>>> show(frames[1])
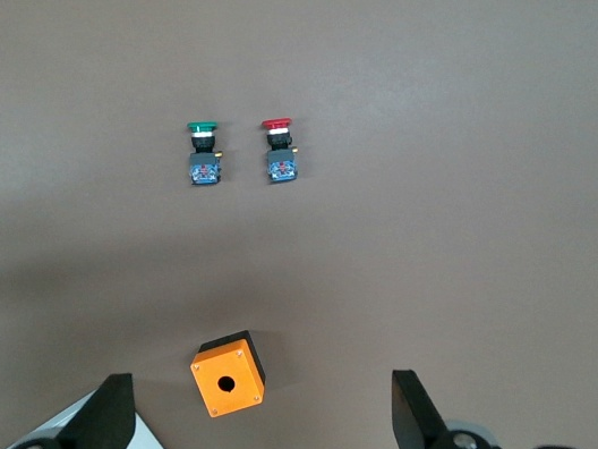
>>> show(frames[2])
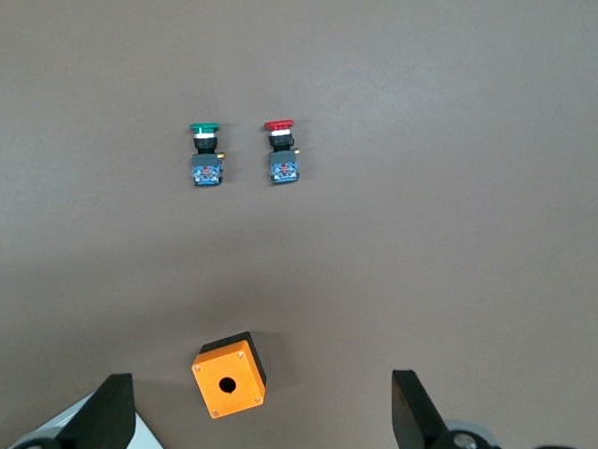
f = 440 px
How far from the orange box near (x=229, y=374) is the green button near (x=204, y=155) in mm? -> I get 279 mm.
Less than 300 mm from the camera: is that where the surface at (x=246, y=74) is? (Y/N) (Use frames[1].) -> N
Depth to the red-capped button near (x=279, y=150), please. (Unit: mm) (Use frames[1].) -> I'd estimate 548 mm.
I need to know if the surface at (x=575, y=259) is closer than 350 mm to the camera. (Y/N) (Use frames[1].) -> N
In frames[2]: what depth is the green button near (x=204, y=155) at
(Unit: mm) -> About 549 mm from the camera.
